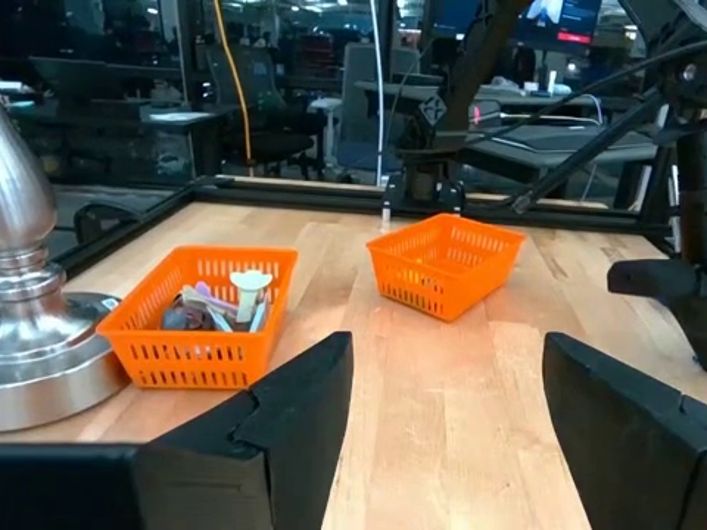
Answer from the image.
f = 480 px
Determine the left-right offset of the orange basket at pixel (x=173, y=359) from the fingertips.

17.0 cm to the left, approximately.

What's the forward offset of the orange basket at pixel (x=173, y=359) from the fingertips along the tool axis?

Something like 19.1 cm.

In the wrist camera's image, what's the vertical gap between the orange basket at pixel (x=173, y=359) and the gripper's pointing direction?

That's 11.6 cm down, gripper frame.

